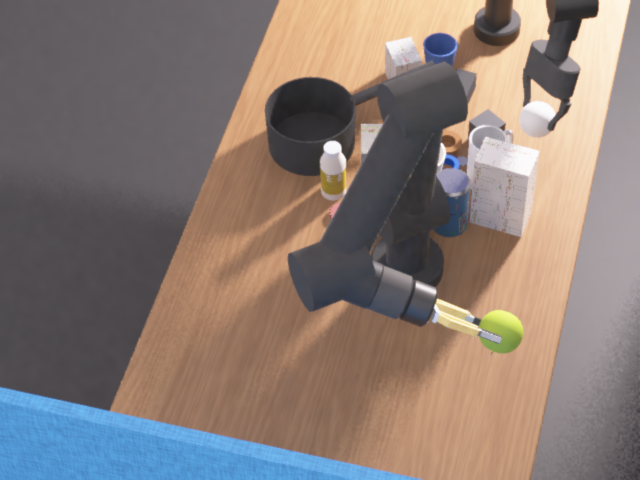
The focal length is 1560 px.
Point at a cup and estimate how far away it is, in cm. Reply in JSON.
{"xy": [440, 48], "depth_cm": 305.3}
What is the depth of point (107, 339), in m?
3.51
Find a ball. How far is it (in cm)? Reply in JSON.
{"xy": [536, 119], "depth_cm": 284.3}
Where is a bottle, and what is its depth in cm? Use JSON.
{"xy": [333, 172], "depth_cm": 281.7}
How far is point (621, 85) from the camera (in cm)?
396.8
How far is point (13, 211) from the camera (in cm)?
375.4
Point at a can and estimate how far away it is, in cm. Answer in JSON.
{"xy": [456, 200], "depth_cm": 273.1}
